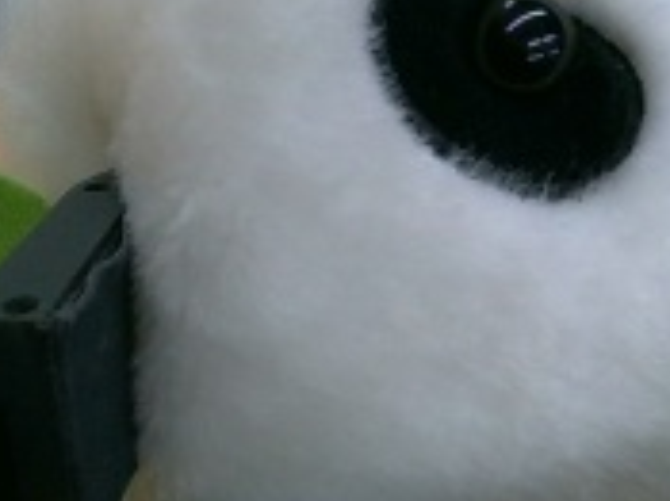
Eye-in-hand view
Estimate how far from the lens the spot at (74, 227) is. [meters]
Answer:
0.081 meters.
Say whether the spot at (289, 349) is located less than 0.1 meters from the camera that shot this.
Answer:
Yes.
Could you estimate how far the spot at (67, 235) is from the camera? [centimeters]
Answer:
8.0 centimeters.
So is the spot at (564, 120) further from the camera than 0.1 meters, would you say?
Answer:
No.
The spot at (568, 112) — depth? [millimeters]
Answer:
71 millimeters.
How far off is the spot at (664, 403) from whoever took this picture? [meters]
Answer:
0.070 meters.
